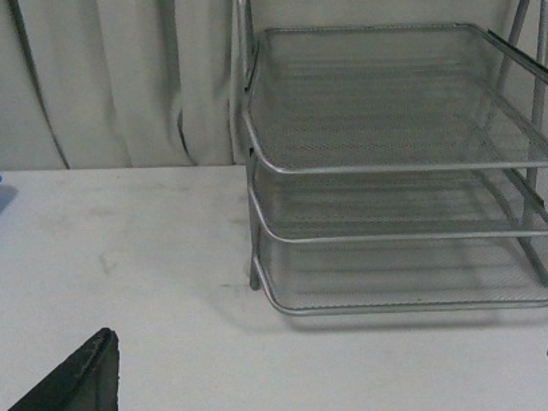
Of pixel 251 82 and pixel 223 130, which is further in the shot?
pixel 223 130

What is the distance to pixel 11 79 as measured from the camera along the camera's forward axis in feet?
2.202

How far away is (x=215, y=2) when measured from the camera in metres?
0.614

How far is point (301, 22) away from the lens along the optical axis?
2.162 feet

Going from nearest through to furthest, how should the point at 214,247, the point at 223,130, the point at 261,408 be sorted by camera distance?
1. the point at 261,408
2. the point at 214,247
3. the point at 223,130

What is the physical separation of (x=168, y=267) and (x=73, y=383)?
1.587 feet

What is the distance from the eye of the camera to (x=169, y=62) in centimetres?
67.2

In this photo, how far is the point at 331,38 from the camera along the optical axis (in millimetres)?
665

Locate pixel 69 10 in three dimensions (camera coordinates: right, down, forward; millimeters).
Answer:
(-241, -230, 627)

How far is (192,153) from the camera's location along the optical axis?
0.731 meters

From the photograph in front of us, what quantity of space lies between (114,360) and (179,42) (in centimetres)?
59.0

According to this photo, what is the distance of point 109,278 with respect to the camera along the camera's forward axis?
1.786 feet

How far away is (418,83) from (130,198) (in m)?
0.399

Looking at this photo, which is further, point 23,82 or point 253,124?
point 23,82

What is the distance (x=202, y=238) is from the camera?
0.603m

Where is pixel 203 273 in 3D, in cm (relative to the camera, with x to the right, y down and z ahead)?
(-7.2, 6.9, 54.8)

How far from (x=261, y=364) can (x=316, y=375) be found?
0.047m

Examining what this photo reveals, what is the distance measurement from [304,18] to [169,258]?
1.093 ft

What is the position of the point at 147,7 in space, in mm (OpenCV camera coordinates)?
(-146, -228, 615)

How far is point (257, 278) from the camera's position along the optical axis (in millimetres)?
486

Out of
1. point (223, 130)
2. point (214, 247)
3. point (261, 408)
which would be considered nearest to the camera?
point (261, 408)

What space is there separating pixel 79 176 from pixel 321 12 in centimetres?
38.9

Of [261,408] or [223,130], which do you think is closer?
[261,408]
